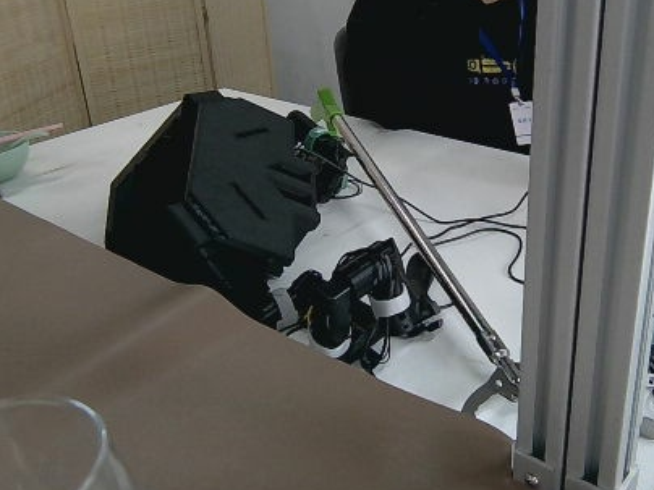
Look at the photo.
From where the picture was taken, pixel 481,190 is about 43in away.
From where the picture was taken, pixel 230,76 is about 96in away.
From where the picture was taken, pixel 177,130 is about 35in away.
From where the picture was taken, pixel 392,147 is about 50in away.
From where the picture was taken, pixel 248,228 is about 30in away.
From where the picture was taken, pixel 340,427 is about 20in away.
